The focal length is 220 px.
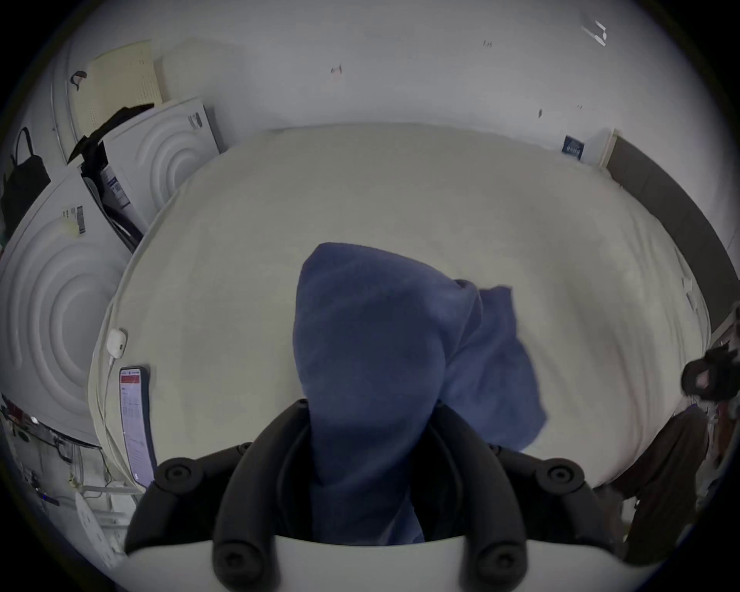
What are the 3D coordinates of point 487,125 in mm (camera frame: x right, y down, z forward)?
(555, -814, 732)

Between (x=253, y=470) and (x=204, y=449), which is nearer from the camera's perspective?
(x=253, y=470)

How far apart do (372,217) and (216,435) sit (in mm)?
314

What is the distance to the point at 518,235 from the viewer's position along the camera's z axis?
266mm

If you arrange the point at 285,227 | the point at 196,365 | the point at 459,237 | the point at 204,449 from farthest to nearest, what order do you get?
the point at 285,227, the point at 459,237, the point at 196,365, the point at 204,449

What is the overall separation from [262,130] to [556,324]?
1.255 m

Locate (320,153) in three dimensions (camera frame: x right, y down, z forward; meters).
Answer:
(-0.122, -0.347, 0.451)

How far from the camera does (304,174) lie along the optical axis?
383 millimetres

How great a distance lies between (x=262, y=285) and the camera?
232mm

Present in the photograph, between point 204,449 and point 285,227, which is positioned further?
point 285,227

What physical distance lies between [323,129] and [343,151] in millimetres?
321

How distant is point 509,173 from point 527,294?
0.373 metres

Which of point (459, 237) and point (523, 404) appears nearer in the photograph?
point (523, 404)

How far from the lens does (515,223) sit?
0.924 ft

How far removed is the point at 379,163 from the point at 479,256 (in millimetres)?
292

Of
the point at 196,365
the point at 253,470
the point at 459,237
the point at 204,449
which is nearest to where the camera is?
the point at 253,470

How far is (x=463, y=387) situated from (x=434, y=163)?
0.438 meters

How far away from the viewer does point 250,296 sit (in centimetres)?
22.4

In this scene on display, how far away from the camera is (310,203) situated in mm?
315

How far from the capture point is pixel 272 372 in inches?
7.08

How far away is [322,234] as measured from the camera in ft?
0.894

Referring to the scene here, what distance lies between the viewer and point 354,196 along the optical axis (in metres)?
0.320

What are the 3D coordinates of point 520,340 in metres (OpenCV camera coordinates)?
(0.148, 0.043, 0.181)
